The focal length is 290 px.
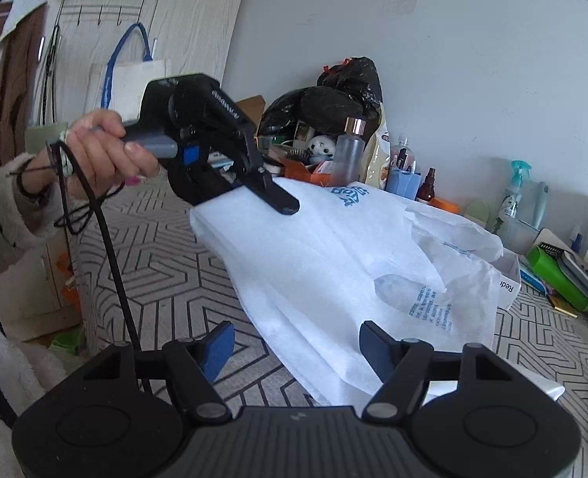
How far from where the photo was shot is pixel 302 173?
24.04 inches

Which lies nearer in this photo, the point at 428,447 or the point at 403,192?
the point at 428,447

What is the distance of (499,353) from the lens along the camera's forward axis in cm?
22.5

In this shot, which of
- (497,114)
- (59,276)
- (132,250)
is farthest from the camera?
(59,276)

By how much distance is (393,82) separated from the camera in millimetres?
669

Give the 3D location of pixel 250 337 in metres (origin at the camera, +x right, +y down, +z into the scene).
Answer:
(-0.033, 0.074, 0.211)

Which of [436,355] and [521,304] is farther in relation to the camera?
[521,304]

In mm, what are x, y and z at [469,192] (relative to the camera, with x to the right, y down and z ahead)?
(411, -116, 592)

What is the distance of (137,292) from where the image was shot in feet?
0.756

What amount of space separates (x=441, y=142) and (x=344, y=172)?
0.914ft

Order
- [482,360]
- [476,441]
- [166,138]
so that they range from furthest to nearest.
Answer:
[166,138] > [482,360] > [476,441]

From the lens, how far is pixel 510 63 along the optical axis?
44.5 centimetres

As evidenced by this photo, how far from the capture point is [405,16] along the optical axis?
1.940 feet

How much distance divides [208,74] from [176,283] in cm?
112.6

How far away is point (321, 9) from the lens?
0.760m

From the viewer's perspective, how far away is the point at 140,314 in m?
0.207

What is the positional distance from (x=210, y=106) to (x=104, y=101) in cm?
84.9

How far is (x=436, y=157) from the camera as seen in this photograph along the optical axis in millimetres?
634

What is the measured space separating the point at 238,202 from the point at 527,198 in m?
0.617

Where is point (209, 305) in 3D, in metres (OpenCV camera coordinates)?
(-0.072, 0.056, 0.236)

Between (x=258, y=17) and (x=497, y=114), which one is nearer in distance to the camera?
(x=497, y=114)

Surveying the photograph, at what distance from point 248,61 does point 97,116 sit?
103.2 centimetres

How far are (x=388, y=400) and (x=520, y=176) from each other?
65.6cm
